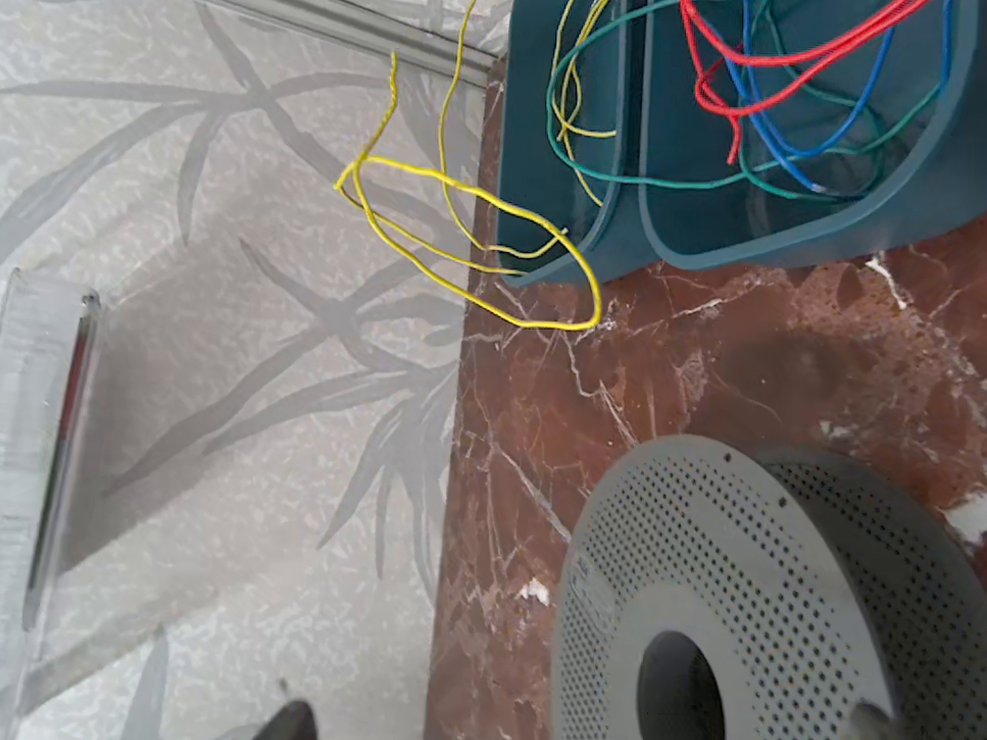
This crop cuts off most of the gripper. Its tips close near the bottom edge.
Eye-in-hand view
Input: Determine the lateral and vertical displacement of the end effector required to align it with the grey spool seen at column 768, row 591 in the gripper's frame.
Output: 69 millimetres to the right and 88 millimetres down
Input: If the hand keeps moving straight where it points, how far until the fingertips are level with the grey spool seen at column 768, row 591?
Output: 110 millimetres
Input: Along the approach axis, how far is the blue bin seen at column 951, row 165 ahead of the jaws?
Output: 147 millimetres
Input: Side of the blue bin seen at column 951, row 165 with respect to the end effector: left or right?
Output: Right
